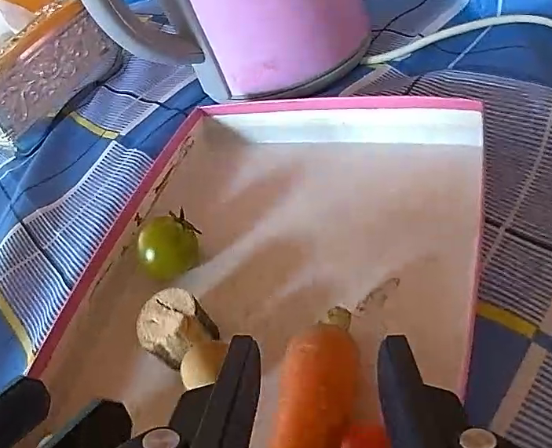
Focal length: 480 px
What's the length of the vector from the surface at (191, 368) to the surface at (87, 1) (m)? 0.216
Please tell me the depth of the surface at (162, 380) as seen from the camera. Measure in m. 0.213
Which one is deeper in the image, the surface at (56, 264) or the surface at (87, 1)? surface at (56, 264)
whats closer to the camera the surface at (522, 92) or the surface at (158, 104) surface at (522, 92)
